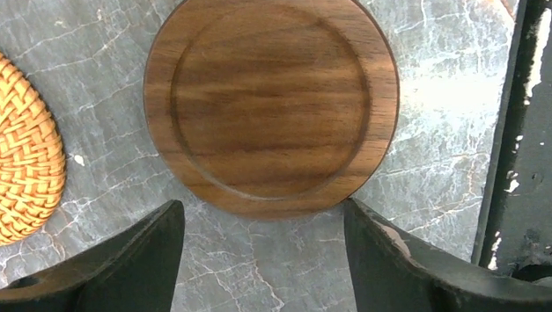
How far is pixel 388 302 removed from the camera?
9.7 cm

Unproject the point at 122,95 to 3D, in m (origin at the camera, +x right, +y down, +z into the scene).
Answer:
(-0.058, -0.023, 0.142)

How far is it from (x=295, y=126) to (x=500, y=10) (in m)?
0.075

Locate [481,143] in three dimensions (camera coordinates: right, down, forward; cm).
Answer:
(7.4, -0.4, 13.9)

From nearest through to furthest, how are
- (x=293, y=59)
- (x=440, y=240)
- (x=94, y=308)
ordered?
(x=94, y=308) < (x=293, y=59) < (x=440, y=240)

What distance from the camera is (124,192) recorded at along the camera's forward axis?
15.8 cm

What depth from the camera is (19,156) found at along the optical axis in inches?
5.86

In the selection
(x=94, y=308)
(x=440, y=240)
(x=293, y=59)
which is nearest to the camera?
(x=94, y=308)

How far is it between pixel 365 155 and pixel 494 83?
49 millimetres

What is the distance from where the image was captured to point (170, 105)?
0.135 metres

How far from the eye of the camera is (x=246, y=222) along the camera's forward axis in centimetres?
15.9

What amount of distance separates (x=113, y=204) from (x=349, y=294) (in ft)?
0.362

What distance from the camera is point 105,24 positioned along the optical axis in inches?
5.24

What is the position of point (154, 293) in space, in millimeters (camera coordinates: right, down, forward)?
(-35, 40, 108)

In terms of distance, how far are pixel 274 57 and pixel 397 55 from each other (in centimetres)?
4.2

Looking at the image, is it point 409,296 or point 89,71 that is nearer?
point 409,296

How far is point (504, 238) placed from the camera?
151mm

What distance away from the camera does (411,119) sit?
137mm

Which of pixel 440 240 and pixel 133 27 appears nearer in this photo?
pixel 133 27

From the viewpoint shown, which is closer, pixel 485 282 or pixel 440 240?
pixel 485 282

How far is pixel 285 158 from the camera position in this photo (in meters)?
0.140

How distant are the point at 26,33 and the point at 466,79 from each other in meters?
0.157

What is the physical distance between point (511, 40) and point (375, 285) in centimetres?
9.0
